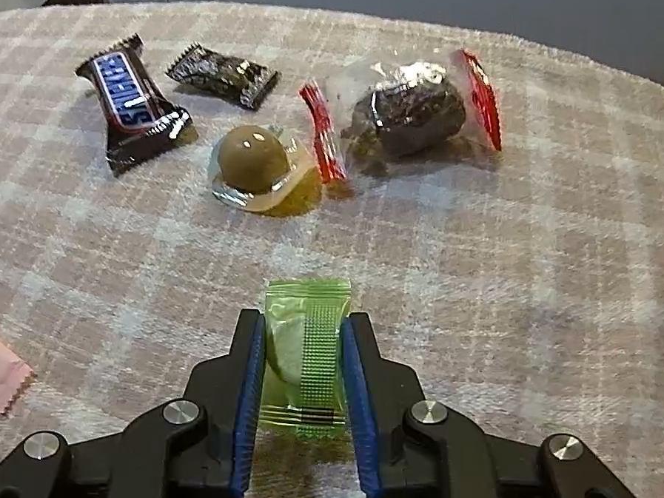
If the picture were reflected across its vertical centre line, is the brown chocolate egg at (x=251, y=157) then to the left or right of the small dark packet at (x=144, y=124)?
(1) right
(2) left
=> (2) left
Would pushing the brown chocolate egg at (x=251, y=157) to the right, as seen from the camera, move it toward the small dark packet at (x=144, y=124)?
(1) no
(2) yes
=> (1) no
